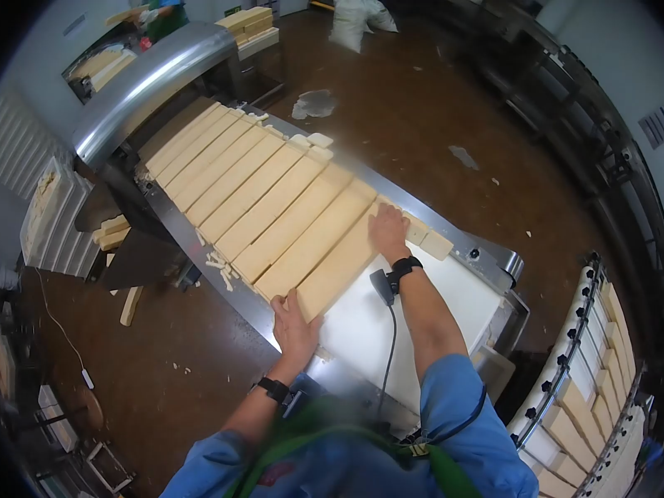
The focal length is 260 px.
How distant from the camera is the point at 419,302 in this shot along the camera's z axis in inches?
15.60

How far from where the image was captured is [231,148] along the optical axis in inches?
28.14

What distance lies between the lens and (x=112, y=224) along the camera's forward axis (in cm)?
114.0

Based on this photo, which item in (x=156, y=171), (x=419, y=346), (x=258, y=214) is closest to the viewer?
(x=419, y=346)

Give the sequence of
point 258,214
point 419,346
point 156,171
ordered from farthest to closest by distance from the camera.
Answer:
point 156,171 → point 258,214 → point 419,346

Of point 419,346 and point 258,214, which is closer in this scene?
point 419,346

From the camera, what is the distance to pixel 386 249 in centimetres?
51.8

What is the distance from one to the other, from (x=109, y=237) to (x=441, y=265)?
170.3 cm

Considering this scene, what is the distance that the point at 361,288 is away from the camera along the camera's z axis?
1.927 feet

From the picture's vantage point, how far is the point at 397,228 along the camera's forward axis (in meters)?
0.56

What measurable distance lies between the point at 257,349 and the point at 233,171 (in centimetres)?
119.3

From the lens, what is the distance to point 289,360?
454 millimetres

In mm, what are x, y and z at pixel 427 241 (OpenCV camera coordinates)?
(244, -19, 624)

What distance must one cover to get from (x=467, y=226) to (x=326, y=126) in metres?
1.37

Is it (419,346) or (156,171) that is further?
(156,171)

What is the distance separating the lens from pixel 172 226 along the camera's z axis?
28.12 inches

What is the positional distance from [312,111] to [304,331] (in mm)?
2100

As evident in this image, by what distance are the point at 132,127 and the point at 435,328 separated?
993mm

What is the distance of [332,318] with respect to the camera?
0.59 metres

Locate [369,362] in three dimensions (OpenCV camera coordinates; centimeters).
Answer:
(8.3, 25.6, 53.2)

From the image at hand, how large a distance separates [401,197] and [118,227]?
62.19 inches

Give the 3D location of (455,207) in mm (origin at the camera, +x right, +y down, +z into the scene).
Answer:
(932, -326, 1763)
